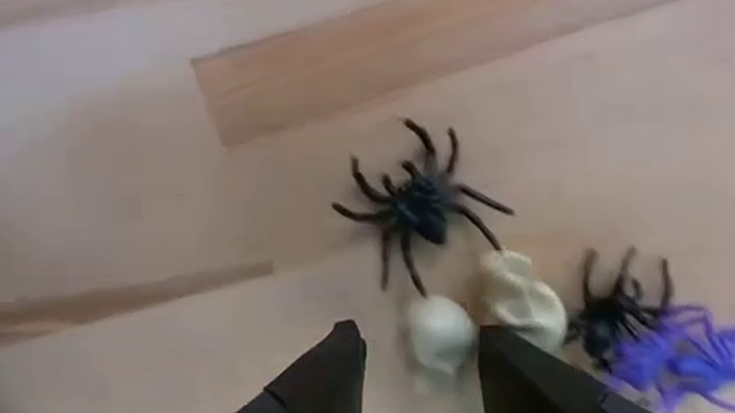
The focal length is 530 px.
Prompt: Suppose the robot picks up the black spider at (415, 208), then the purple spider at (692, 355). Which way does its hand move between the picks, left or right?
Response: Right.

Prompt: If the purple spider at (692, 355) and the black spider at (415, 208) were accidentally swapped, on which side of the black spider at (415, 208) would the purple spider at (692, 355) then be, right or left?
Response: Left.

